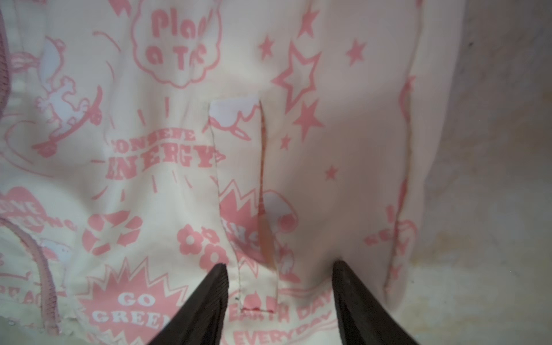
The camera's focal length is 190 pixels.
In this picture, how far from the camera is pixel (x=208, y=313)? ~7.3 cm
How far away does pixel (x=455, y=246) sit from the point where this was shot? ~10.3 cm
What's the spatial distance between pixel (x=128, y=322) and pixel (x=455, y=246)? ~20.6 cm
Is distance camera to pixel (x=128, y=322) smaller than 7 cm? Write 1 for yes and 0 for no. 0
